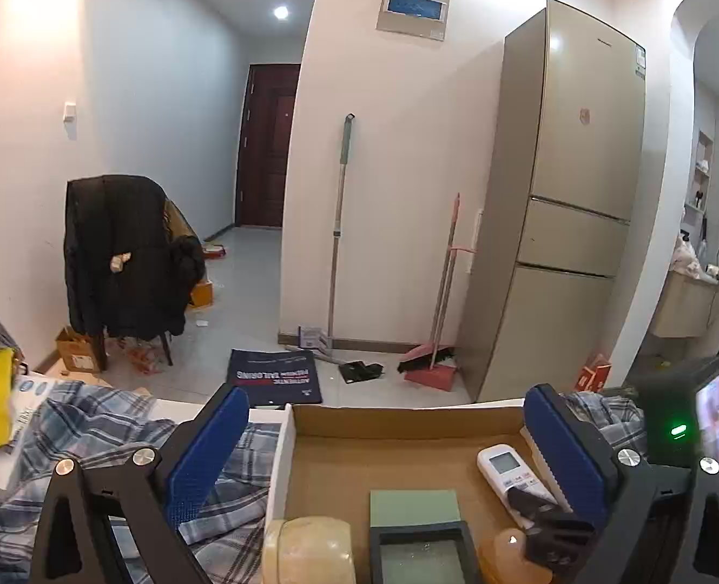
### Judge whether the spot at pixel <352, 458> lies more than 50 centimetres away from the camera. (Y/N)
N

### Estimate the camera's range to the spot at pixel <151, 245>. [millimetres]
1094 millimetres

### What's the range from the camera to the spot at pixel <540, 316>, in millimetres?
1190 millimetres

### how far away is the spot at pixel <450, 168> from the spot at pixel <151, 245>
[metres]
1.342 metres

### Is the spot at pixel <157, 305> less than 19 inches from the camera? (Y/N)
N

